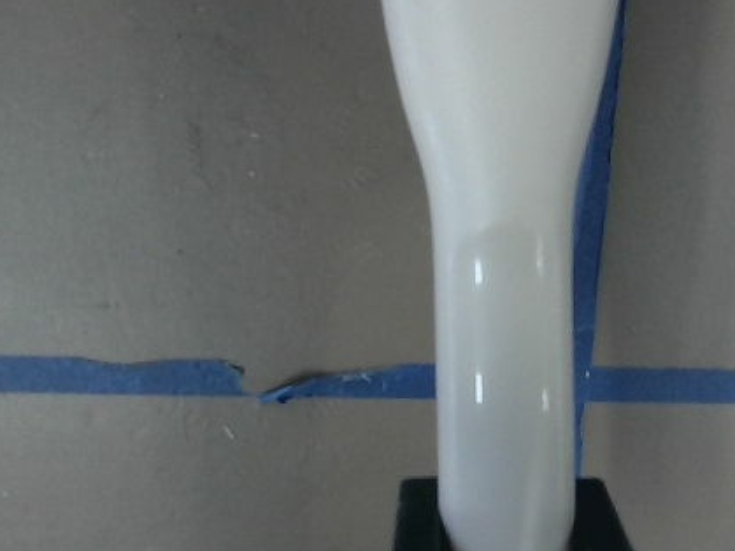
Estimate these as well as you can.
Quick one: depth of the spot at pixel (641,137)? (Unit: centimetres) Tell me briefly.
Along the camera's viewing axis, the spot at pixel (641,137) is 18.5 cm out.

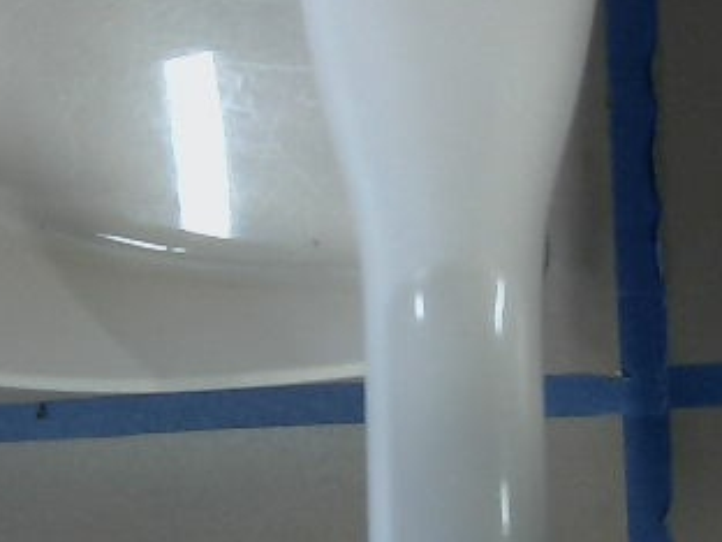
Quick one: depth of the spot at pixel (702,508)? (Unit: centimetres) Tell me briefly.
Along the camera's viewing axis, the spot at pixel (702,508) is 23.2 cm out.

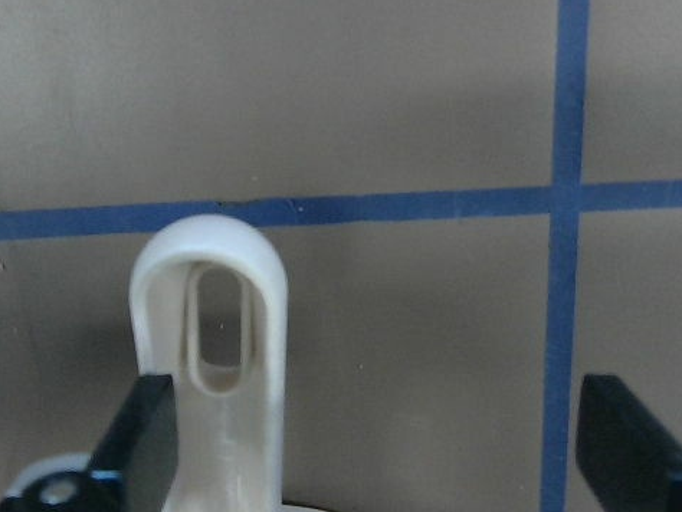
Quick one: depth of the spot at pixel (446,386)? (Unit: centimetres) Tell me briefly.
Along the camera's viewing axis, the spot at pixel (446,386) is 24.0 cm out.

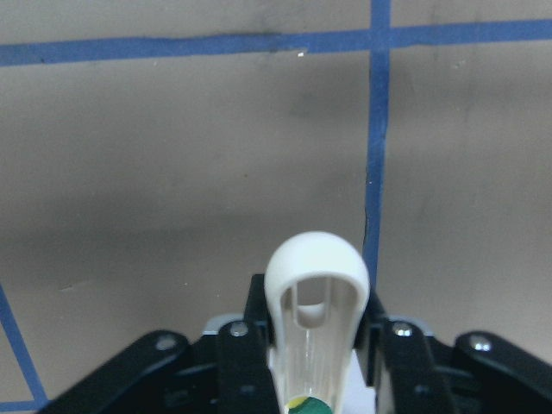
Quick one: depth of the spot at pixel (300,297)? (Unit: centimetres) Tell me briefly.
Along the camera's viewing axis, the spot at pixel (300,297) is 21.1 cm out.

